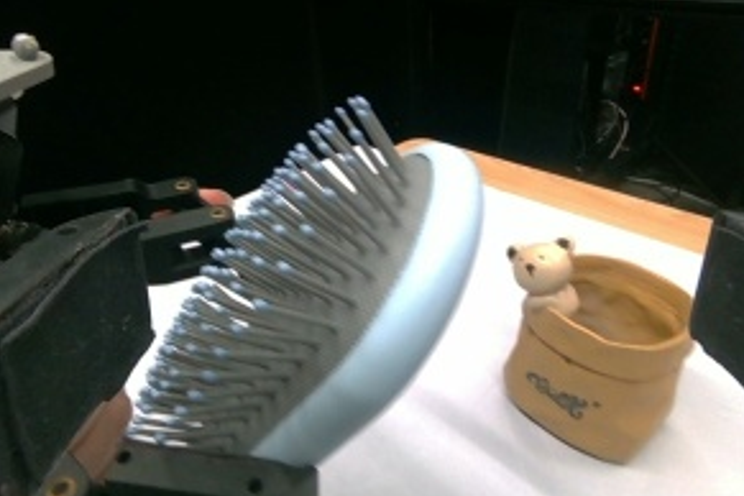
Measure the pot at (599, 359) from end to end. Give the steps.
Real size ~ 9.6 cm
Edges: (552, 434), (615, 258)
Size in pixels = sqrt((615 - 552)**2 + (434 - 258)**2) = 187 px
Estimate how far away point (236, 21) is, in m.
1.204
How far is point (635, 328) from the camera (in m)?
0.286
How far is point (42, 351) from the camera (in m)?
0.063
